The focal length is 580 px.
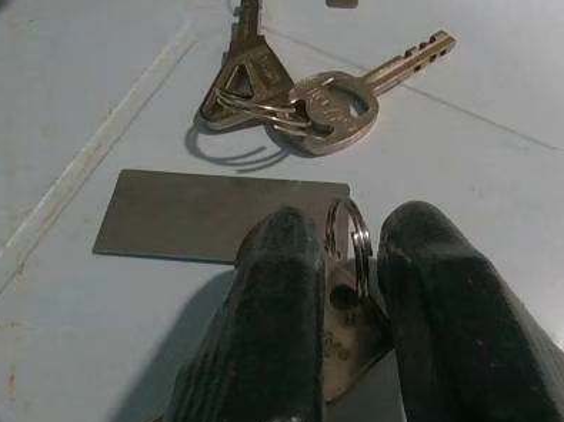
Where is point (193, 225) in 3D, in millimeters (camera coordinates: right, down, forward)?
(-18, 3, 121)

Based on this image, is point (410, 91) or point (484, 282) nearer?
point (484, 282)

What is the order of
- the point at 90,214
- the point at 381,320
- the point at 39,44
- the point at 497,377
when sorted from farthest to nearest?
the point at 39,44 → the point at 90,214 → the point at 381,320 → the point at 497,377

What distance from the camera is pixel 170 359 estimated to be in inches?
4.14

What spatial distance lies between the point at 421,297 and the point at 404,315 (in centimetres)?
1.1

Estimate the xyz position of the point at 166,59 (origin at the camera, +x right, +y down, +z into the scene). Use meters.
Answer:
(-0.029, -0.038, 0.146)

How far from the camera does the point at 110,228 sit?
0.121 meters

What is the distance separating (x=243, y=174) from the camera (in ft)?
0.421

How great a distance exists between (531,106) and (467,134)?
20mm

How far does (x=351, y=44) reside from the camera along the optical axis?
0.147 metres

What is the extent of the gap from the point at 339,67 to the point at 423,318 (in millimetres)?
88

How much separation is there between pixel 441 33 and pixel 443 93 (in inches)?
0.79

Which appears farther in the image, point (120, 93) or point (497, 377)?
point (120, 93)

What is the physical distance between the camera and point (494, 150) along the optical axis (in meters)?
0.127

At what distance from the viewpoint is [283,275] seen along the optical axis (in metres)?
0.077

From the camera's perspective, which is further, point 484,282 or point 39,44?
point 39,44

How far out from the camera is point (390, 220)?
0.106 metres

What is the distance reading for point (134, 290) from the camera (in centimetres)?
11.3

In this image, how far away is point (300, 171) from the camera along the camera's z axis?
128 millimetres

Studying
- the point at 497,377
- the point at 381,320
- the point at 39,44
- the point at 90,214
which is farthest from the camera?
the point at 39,44

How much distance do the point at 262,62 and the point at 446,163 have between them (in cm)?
5.1

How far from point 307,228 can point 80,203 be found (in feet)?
0.170

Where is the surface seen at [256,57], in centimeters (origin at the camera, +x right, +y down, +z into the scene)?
(-0.6, -3.8, 14.2)
